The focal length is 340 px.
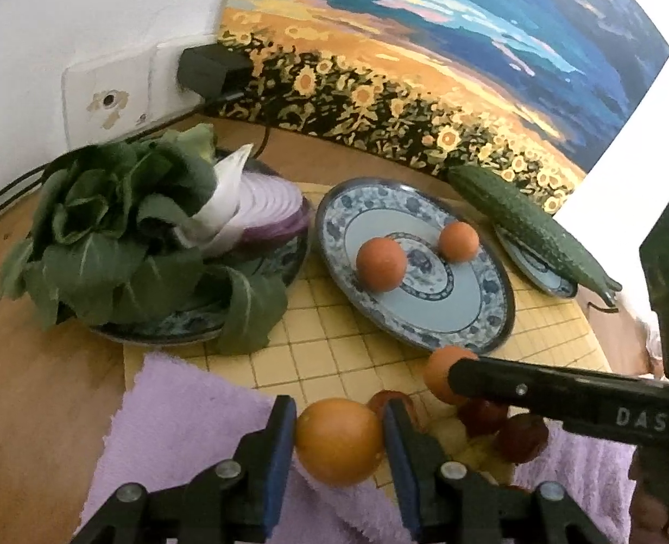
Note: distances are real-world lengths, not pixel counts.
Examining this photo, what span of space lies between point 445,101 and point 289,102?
0.170 meters

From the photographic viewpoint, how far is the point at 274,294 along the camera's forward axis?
0.171 m

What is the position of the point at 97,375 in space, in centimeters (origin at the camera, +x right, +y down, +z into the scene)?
(-12.7, 5.0, 13.7)

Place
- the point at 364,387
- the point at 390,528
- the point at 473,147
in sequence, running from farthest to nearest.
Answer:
the point at 473,147
the point at 364,387
the point at 390,528

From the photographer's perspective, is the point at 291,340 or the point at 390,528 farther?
the point at 291,340

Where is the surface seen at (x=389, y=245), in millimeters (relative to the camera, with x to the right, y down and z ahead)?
(34, -17, 207)

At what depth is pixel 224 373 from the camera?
16.0 centimetres

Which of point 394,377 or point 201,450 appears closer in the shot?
point 201,450

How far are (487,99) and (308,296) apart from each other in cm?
30.8

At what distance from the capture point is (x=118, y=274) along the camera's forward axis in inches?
4.27

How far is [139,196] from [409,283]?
0.188 metres

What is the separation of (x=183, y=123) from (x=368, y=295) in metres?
0.273

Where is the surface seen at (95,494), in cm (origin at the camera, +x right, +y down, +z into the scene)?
(-10.9, 9.4, 9.4)

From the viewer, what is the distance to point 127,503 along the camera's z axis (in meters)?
0.053

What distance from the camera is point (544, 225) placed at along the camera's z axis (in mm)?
316

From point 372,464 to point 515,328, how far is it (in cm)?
21.9

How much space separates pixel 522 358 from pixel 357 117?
0.297 meters

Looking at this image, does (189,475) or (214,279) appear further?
(214,279)

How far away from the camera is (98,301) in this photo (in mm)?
107

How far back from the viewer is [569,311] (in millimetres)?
325

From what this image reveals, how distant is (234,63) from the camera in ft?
0.840

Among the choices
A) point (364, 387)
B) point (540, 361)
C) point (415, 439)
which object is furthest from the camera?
point (540, 361)

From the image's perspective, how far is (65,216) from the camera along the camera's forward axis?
0.331ft
